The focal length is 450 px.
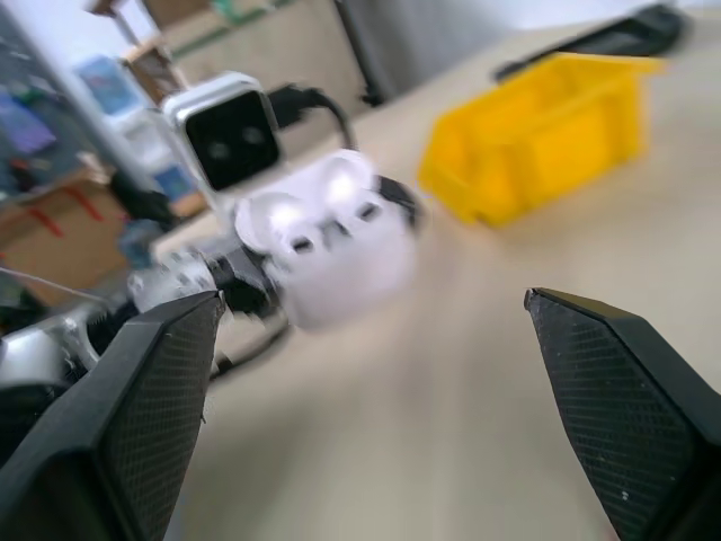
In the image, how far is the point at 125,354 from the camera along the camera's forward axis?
6.8cm

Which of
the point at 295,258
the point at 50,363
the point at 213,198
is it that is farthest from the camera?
the point at 50,363

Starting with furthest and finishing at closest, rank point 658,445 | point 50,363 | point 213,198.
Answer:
point 50,363, point 213,198, point 658,445

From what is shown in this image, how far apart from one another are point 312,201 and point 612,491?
126 mm

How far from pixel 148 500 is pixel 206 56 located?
1146 mm

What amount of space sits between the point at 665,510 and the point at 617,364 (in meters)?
0.020

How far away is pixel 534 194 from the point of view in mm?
381

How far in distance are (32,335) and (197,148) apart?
21.8cm

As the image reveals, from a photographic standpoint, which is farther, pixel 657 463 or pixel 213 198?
pixel 213 198

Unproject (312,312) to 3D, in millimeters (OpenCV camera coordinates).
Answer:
(-15, 16, 168)

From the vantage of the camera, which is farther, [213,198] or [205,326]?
[213,198]

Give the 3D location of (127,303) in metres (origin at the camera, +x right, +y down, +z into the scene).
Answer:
(-0.156, 0.024, 0.307)

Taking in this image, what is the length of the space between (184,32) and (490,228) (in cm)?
92.8

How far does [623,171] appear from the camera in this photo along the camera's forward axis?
37.9cm

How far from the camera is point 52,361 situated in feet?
1.004

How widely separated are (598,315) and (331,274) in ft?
0.315

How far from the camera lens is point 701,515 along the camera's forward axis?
0.187 feet

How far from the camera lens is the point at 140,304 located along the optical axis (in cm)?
29.9

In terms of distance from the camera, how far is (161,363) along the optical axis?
2.75 inches

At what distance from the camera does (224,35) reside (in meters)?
1.029

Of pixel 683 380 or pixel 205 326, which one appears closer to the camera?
pixel 683 380

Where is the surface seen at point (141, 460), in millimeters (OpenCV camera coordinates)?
(-30, 27, 63)

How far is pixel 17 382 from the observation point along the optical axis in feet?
0.948
